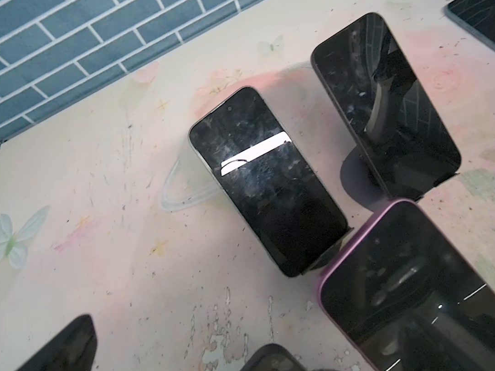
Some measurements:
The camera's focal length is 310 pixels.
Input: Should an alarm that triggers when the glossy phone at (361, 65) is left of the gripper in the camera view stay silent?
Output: yes
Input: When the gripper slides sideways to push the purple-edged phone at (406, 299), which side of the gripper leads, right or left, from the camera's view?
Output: right
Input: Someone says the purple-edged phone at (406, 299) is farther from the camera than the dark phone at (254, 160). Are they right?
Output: no
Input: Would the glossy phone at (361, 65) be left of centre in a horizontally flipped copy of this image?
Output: yes
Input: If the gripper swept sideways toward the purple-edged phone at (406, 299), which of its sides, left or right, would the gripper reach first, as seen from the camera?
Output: left
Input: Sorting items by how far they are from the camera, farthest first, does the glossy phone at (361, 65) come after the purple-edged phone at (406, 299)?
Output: no
